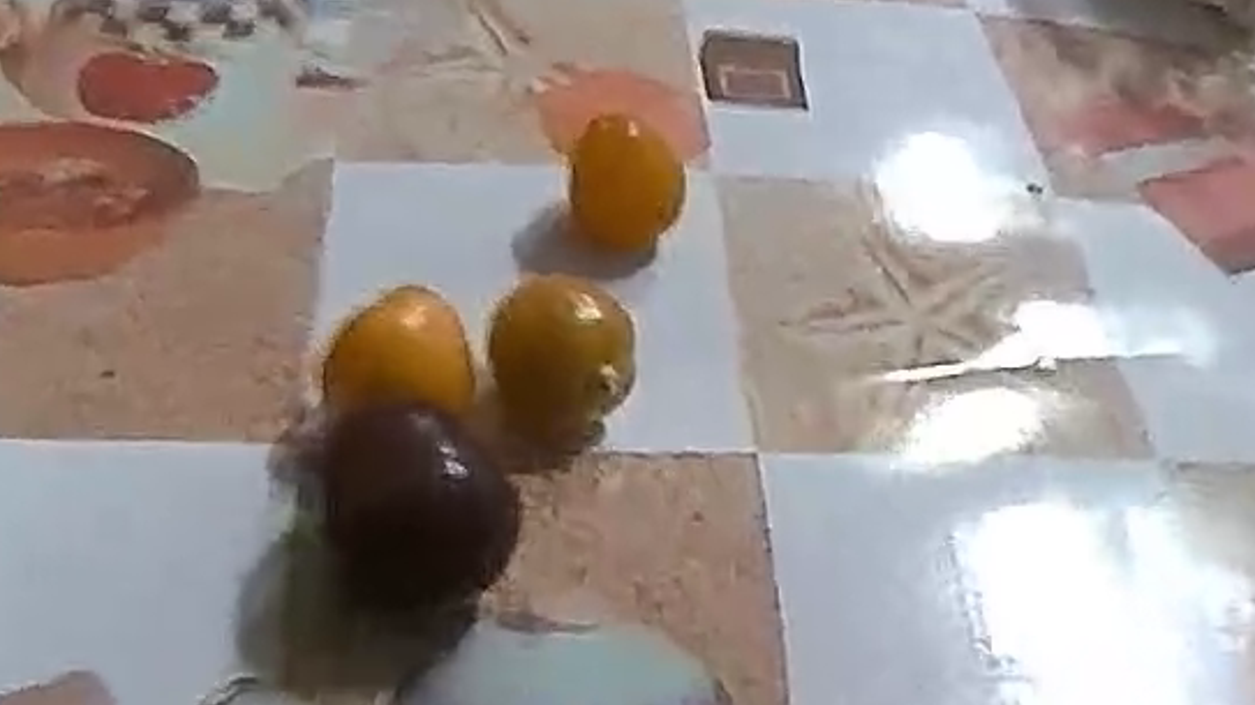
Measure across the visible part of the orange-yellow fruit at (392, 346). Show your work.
True size ≈ 2.0 cm
Endpoints: (328, 344), (473, 350)
Size in the image = √((473 − 328)² + (350 − 344)²) = 145 px
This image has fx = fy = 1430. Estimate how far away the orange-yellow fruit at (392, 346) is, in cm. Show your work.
Depth = focal length × true size ÷ size in the image = 1430 × 2.0 ÷ 145 = 19.7 cm
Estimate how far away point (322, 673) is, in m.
0.176
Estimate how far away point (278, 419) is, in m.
0.201
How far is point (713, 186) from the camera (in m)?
0.248
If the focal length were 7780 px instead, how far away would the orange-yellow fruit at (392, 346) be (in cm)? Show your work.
Depth = focal length × true size ÷ size in the image = 7780 × 2.0 ÷ 145 = 107.3 cm
